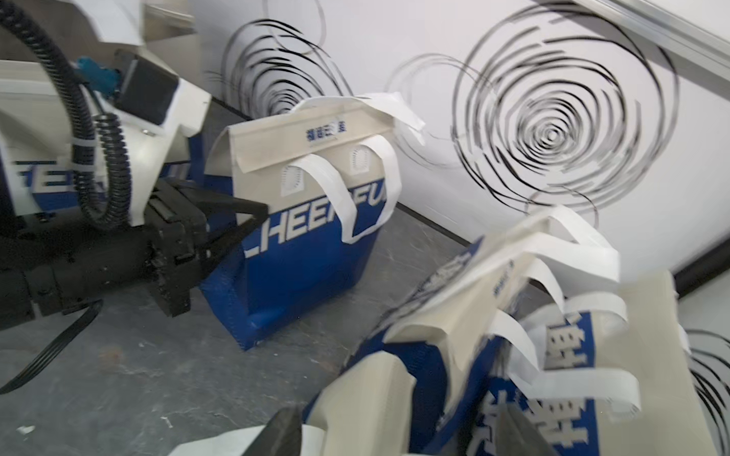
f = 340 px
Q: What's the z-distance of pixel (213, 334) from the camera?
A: About 45.3 centimetres
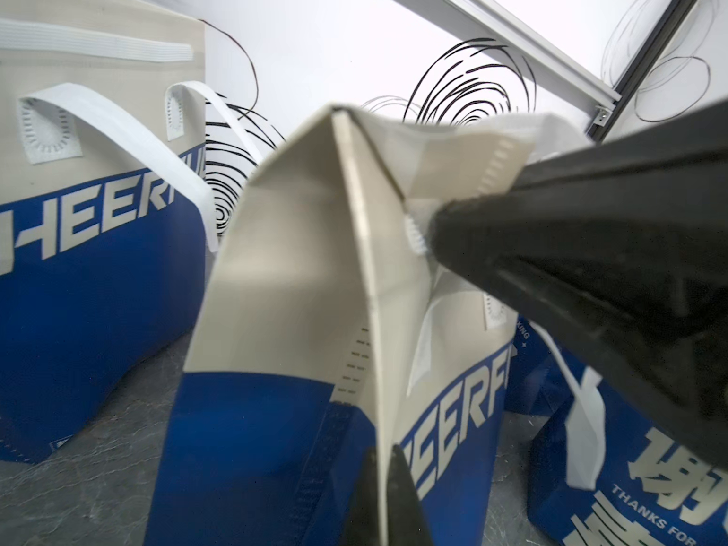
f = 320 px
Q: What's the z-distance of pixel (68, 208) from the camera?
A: About 18.2 centimetres
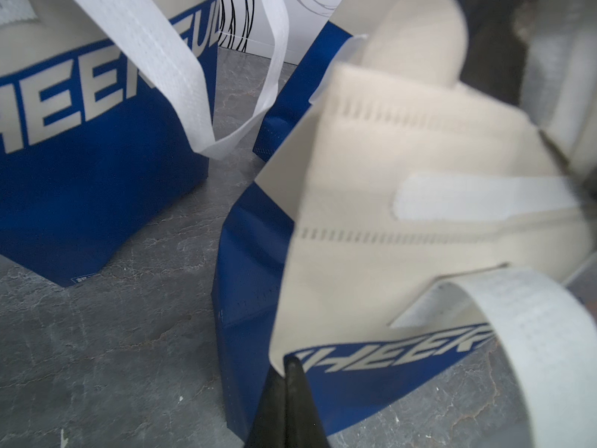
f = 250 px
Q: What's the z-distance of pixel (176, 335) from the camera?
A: About 23.0 centimetres
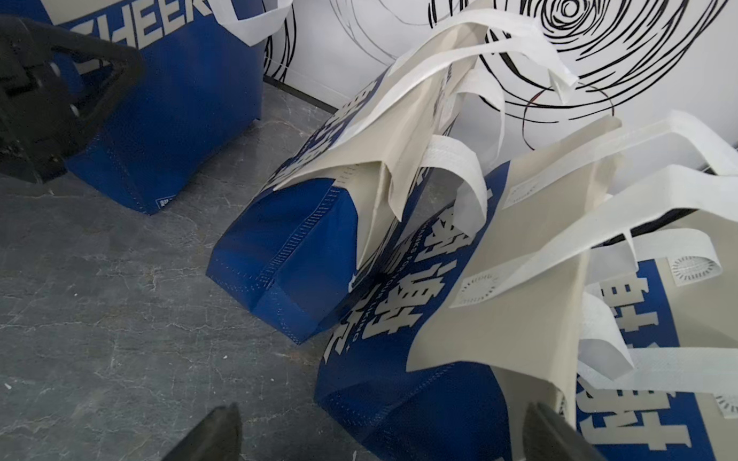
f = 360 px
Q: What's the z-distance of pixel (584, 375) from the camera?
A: About 25.2 centimetres
